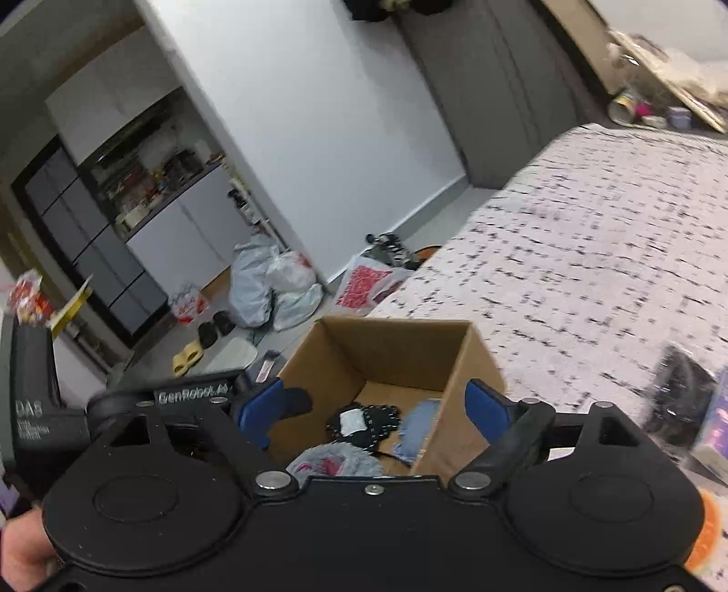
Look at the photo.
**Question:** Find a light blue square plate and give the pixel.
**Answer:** Not in view

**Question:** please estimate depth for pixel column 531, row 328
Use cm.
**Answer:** Approximately 29.1 centimeters

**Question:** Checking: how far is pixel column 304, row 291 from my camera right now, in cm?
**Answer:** Approximately 135.7 centimeters

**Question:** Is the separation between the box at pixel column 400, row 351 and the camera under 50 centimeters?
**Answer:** Yes

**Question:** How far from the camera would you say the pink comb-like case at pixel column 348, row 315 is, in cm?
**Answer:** Not in this picture

